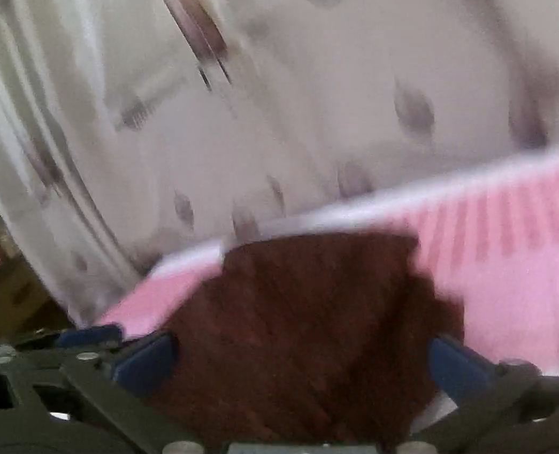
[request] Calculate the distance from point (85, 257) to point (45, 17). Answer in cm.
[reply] Approximately 65.8 centimetres
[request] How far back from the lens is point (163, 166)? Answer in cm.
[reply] Approximately 78.0 centimetres
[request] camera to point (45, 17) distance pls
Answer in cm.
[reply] Approximately 65.5 centimetres
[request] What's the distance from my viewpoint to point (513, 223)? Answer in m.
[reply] Approximately 0.345 metres
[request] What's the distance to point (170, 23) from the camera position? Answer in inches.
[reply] Approximately 23.9 inches
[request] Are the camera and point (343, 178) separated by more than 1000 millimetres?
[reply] No
